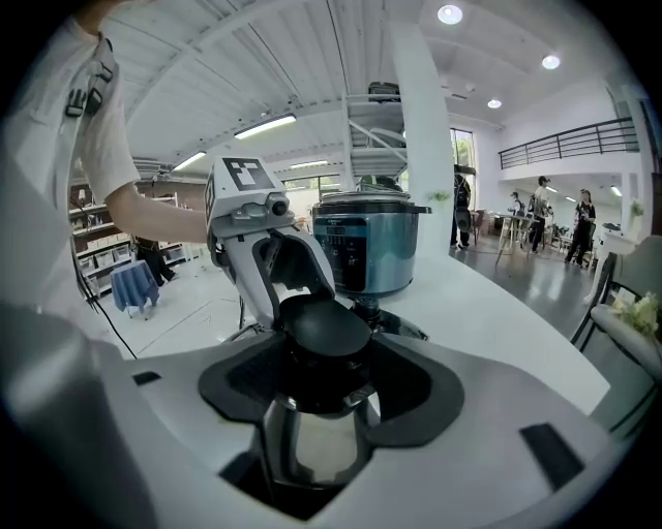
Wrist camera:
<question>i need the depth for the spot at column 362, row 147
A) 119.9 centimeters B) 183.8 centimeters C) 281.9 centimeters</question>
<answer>B</answer>
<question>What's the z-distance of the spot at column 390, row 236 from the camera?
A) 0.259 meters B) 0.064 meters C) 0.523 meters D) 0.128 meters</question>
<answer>A</answer>
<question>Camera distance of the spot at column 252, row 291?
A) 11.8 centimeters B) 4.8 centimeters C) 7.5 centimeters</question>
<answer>A</answer>
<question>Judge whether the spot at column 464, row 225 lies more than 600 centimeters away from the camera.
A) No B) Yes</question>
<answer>A</answer>
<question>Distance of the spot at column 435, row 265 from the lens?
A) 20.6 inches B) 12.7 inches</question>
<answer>A</answer>
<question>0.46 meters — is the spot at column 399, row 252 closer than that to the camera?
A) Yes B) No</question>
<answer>A</answer>
